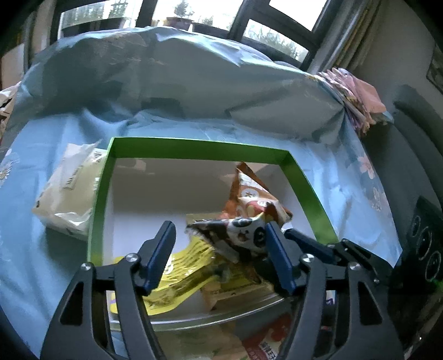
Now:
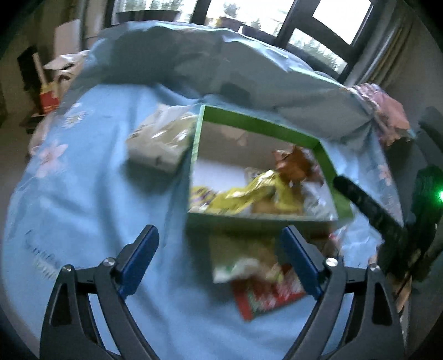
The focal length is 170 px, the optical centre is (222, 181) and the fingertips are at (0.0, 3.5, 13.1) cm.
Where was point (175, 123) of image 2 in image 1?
[80, 172]
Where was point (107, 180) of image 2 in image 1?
[30, 258]
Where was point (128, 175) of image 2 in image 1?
[47, 250]
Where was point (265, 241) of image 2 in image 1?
[222, 323]
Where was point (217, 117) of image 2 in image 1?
[134, 150]
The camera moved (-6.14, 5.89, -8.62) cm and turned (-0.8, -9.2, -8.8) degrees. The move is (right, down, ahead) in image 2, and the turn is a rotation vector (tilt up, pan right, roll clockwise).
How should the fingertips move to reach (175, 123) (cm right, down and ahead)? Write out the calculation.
Match in image 1: (80, 172)
Lens distortion: too large to triangulate
Depth by eye ≈ 24.6 cm
Right of the camera ≈ -7.3 cm
Down from the camera ≈ -9.0 cm
From the fingertips = (right, down, depth) - fingertips = (-7.3, -9.0, 24.6) - (0.0, 3.5, 13.1) = (-7.3, -12.5, 11.5) cm
Would the fingertips close on that exact spot? no
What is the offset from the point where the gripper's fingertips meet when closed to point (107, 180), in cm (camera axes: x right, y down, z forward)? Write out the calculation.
Match in image 1: (30, 258)
Lens distortion: too large to triangulate
Depth by eye ≈ 21.2 cm
Right of the camera ≈ -17.2 cm
Down from the camera ≈ -0.2 cm
From the fingertips = (right, down, depth) - fingertips = (-17.2, -0.2, 21.2) - (0.0, 3.5, 13.1) = (-17.2, -3.7, 8.1) cm
Would the fingertips close on that exact spot? no
